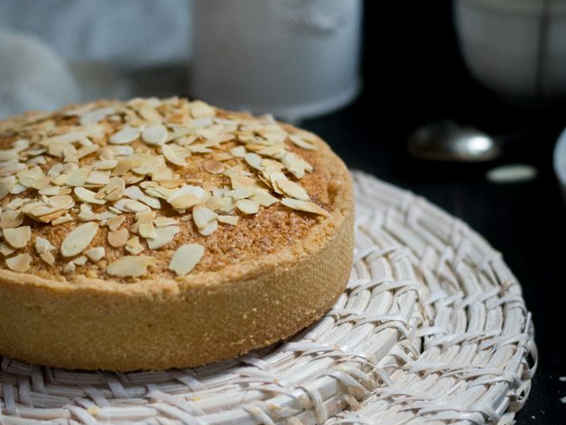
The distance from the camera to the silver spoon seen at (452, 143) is 83.0 centimetres.
